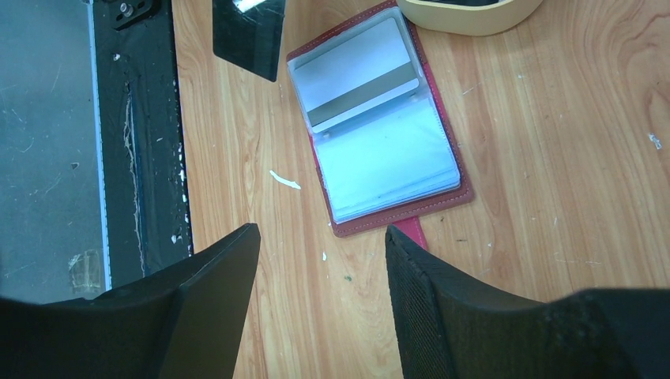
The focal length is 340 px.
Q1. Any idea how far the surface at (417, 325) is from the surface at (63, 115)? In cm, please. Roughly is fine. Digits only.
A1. 50

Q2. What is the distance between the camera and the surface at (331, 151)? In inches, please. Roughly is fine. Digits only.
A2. 10

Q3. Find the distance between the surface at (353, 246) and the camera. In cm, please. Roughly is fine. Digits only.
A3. 26

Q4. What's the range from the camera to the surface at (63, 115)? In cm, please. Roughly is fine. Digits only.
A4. 42

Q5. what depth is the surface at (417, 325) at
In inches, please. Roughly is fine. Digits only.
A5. 3

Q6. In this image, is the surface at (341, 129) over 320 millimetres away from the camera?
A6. No

